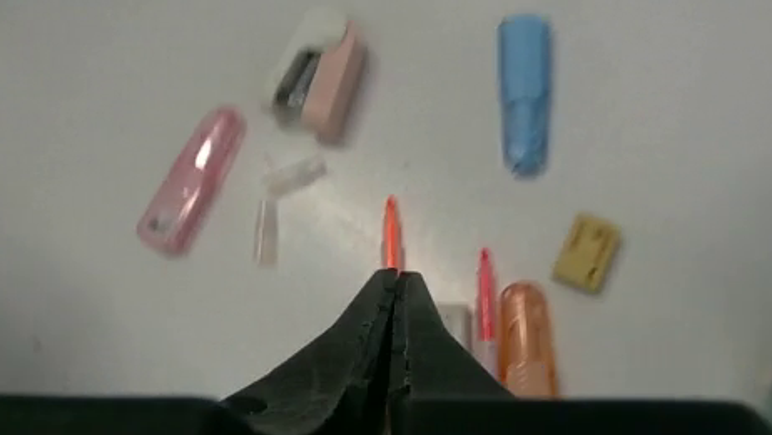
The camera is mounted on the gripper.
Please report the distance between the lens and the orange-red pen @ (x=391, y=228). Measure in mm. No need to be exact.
Around 333 mm
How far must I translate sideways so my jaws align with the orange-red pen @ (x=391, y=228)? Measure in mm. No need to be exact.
Left: 11 mm
